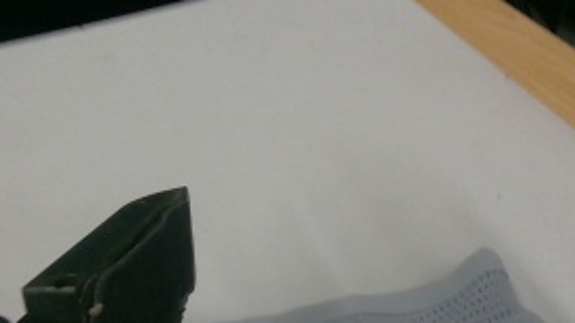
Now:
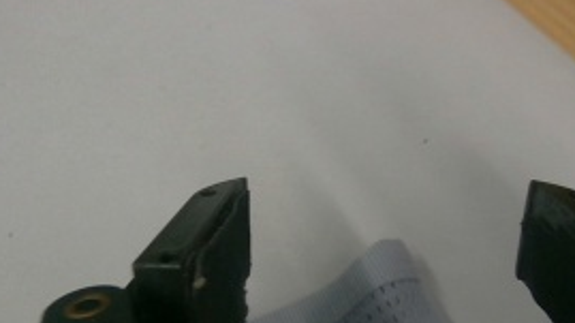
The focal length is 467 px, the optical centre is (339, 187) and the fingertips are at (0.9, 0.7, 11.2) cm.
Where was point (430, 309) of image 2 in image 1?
[514, 293]
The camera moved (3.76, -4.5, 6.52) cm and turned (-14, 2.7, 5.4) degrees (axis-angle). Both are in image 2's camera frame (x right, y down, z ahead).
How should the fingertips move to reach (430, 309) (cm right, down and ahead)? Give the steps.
In image 1: (514, 293)
Lens distortion: small
Corrected for the turn = (514, 293) rotated by (14, -2.7, -5.4) degrees = (490, 161)
Disparity in y = 161 - 309 = -148 px
Pixels from centre = 161 - 187 = -26 px
Depth = (focal length * move down - pixels from centre * move ahead) / disparity = (467 * (-4.5) - (-26) * 6.52) / (-148) = (-2101.5 - (-169.52)) / (-148) = -1931.98 / (-148) = 13.1 cm
Right of the camera = (x - centre x) * depth / focal length = (430 - 339) * 13.1 / 467 = 2.6 cm
Down from the camera = (y - centre y) * depth / focal length = (309 - 187) * 13.1 / 467 = 3.4 cm
Offset = (right, down, depth) - fingertips = (2.6, 3.4, 13.1) - (0.9, 0.7, 11.2) = (1.7, 2.7, 1.9) cm
Between the fingers? no
